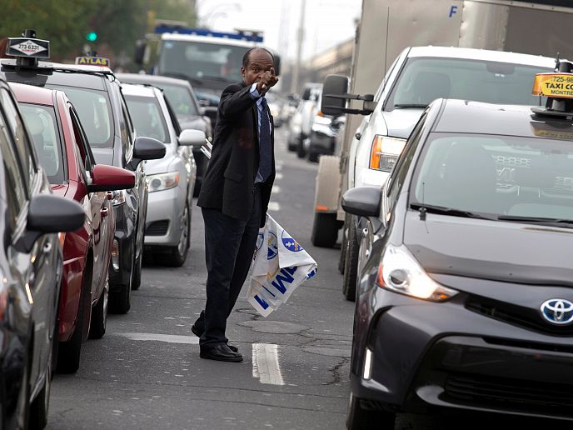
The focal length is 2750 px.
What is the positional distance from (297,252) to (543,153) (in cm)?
364

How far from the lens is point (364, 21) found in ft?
89.4

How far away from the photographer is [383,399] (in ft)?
37.6

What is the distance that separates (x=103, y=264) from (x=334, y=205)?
11.9 meters

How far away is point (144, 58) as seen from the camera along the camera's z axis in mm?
59687

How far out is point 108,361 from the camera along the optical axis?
635 inches

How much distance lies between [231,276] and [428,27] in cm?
1175

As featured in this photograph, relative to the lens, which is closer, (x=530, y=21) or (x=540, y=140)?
(x=540, y=140)

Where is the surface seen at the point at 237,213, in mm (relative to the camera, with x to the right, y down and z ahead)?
(-288, -7, 16234)

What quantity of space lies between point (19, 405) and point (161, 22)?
50.9 metres

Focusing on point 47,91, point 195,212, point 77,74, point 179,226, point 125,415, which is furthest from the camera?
point 195,212

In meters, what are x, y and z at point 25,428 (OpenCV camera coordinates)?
(-0.95, 0.78, 10.01)

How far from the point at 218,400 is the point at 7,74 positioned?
6.70 meters

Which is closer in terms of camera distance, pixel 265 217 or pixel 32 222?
pixel 32 222

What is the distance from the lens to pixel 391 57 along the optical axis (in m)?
27.8

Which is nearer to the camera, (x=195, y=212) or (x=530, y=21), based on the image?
(x=530, y=21)

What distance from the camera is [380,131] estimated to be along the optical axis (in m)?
21.5

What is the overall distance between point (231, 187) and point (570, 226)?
11.8ft

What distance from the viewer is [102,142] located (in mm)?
20500

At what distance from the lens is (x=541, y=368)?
36.9ft

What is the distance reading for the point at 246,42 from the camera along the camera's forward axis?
56187mm

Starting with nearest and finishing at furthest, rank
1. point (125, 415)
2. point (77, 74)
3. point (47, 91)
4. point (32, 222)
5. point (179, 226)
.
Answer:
point (32, 222) < point (125, 415) < point (47, 91) < point (77, 74) < point (179, 226)

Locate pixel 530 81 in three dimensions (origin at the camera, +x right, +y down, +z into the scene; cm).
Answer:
(210, -115, 2358)
